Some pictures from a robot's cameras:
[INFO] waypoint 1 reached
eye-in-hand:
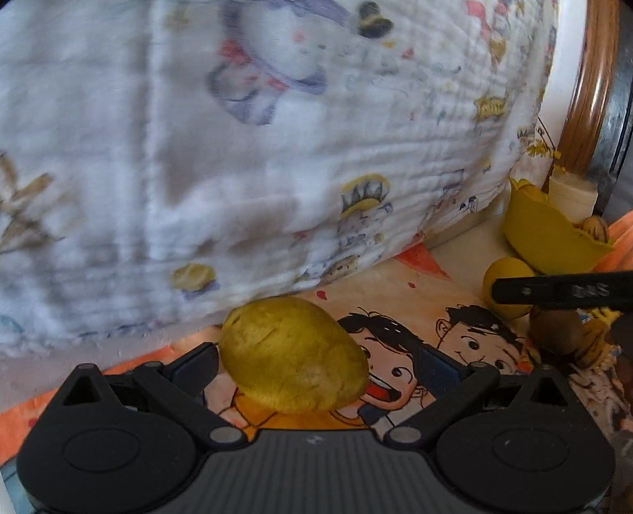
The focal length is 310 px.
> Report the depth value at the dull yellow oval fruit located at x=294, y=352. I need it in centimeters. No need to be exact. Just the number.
11
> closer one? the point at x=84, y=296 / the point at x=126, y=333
point at x=84, y=296
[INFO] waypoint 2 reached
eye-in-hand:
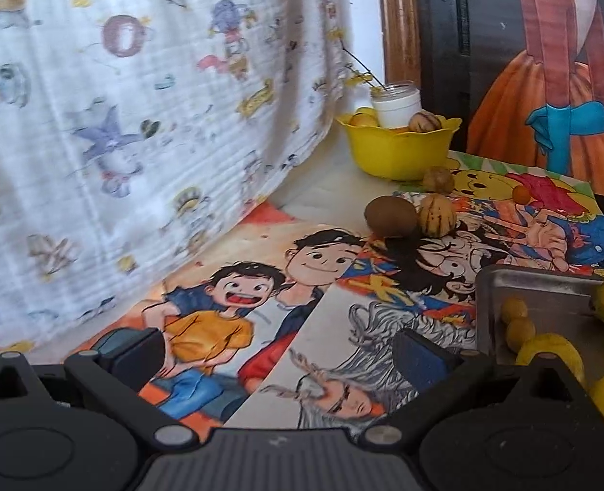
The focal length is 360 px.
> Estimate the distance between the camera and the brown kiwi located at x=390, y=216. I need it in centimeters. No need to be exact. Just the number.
40
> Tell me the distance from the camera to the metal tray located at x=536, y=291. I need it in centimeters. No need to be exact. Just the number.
31
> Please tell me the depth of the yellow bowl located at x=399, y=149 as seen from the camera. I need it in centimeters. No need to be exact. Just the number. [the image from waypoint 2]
52
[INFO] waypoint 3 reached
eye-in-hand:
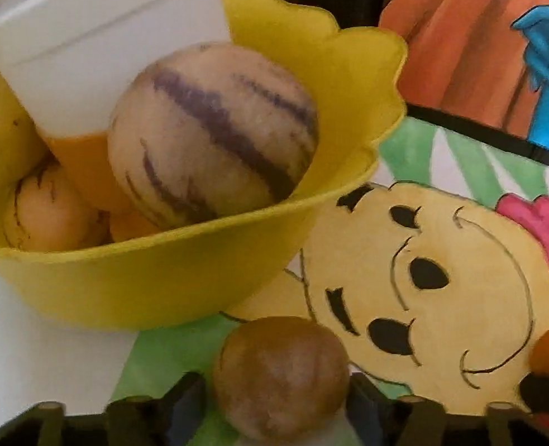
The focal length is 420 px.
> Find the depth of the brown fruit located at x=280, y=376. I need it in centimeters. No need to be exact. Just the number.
12
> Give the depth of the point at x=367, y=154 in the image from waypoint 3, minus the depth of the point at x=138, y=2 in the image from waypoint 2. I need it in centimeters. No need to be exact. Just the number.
-8
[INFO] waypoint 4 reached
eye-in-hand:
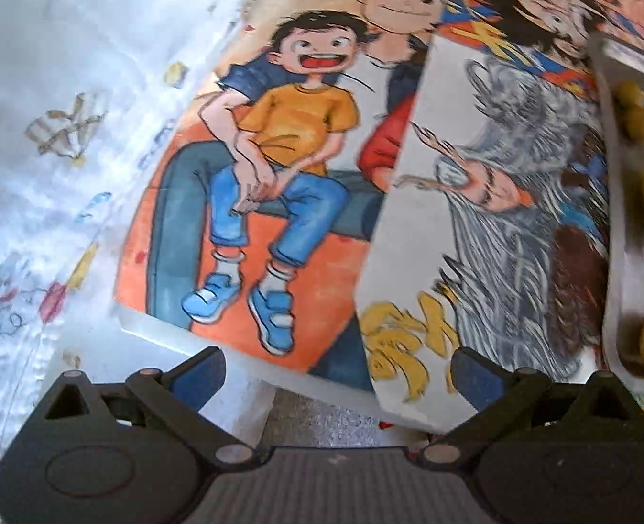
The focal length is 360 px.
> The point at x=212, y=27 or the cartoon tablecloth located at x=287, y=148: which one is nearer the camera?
point at x=212, y=27
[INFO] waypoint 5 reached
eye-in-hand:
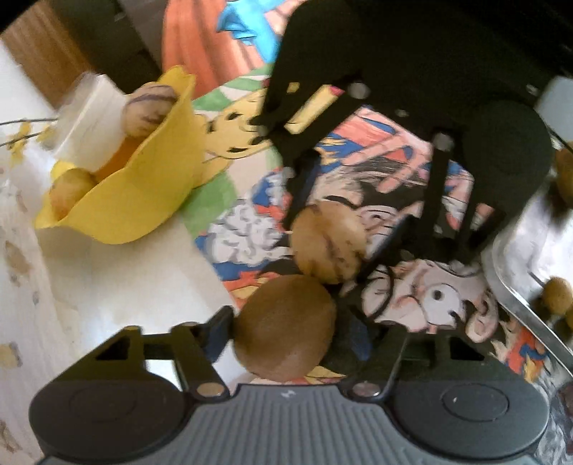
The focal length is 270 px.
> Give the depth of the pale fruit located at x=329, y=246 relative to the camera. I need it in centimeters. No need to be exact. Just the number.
14
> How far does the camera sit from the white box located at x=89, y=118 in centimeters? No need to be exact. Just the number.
14
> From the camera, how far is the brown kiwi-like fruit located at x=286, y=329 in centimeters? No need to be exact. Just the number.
13
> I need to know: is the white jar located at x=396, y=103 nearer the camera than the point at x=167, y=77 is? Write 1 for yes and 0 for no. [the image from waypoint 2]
0
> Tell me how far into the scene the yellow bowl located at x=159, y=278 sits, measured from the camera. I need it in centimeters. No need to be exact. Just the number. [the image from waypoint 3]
11
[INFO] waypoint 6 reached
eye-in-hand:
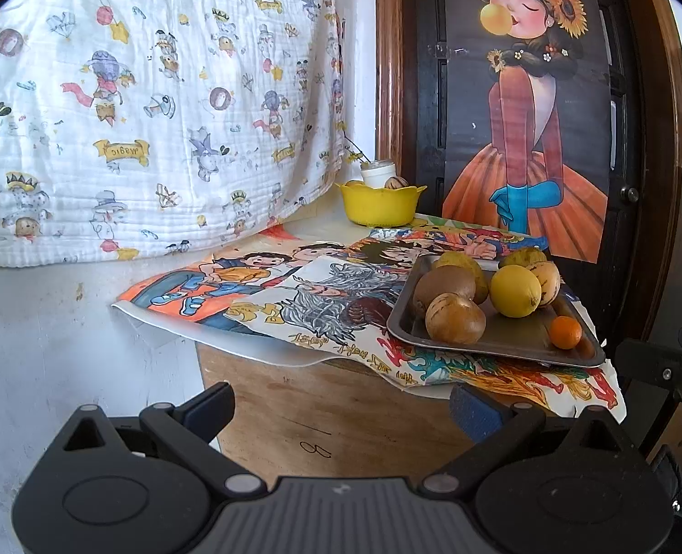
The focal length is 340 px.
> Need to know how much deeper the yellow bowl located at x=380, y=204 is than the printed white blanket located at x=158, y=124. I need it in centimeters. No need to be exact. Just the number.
41
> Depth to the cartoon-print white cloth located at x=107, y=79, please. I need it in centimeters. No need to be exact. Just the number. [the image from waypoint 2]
20
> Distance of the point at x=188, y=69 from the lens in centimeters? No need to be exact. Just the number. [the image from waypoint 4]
16
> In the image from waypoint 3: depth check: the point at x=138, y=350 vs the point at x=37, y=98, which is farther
point at x=138, y=350
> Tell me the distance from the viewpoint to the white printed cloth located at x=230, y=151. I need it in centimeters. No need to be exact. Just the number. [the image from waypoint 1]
8
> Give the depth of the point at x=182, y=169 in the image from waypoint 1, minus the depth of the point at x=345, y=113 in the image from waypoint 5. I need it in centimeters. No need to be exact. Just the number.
-3
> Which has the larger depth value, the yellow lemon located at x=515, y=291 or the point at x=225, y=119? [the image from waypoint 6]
point at x=225, y=119
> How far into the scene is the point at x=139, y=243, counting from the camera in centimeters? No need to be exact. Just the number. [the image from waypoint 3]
9
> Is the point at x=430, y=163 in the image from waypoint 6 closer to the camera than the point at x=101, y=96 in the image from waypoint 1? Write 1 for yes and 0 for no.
0
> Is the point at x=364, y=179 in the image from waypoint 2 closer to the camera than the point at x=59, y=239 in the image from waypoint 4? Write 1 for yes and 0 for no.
0
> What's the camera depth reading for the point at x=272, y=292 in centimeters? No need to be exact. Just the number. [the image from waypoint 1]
13
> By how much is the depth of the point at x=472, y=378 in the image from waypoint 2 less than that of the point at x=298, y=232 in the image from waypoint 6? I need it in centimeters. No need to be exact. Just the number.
63
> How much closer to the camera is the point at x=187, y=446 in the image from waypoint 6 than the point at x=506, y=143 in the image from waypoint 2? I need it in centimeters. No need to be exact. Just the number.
73
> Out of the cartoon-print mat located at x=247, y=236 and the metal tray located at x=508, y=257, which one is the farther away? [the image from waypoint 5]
cartoon-print mat
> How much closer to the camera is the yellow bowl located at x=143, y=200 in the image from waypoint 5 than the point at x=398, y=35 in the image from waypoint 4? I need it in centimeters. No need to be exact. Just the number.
3
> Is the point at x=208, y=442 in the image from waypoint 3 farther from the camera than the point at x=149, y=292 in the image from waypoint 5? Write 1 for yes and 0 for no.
0
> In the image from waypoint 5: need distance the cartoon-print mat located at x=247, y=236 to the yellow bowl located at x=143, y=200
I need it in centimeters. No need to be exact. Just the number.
9
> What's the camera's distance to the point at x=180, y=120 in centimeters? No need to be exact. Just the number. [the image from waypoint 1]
6
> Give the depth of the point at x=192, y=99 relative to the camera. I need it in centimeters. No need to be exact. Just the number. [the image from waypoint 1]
6
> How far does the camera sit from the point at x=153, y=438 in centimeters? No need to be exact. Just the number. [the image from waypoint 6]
7
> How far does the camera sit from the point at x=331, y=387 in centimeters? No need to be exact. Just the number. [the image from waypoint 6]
39
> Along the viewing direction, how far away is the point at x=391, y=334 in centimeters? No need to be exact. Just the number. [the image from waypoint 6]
28
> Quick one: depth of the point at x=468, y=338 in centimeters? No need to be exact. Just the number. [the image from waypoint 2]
27
